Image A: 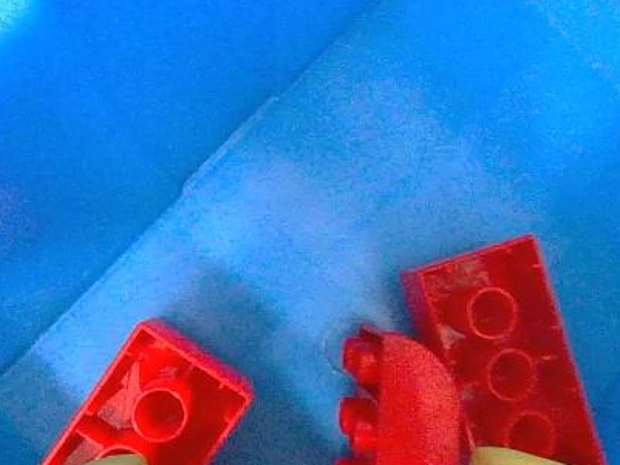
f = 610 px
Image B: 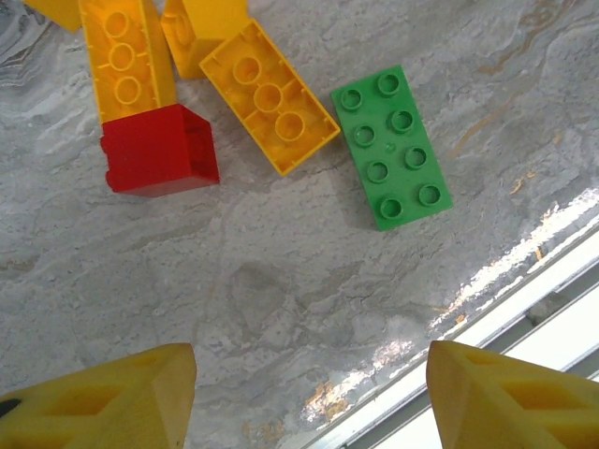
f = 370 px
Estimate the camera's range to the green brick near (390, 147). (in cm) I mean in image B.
15.1
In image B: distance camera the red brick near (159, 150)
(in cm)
15.6
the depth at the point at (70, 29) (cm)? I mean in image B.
19.5
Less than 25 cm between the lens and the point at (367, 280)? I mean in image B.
Yes
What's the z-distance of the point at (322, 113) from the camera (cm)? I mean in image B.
15.5
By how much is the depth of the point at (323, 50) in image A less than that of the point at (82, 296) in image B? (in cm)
3.0
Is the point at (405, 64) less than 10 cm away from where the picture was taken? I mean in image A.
No
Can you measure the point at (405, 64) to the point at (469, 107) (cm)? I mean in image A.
2.2
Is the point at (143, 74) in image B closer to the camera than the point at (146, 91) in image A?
No
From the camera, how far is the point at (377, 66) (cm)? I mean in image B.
17.1
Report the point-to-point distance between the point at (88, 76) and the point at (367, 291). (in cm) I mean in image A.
10.4
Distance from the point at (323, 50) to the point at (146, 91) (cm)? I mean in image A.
8.3
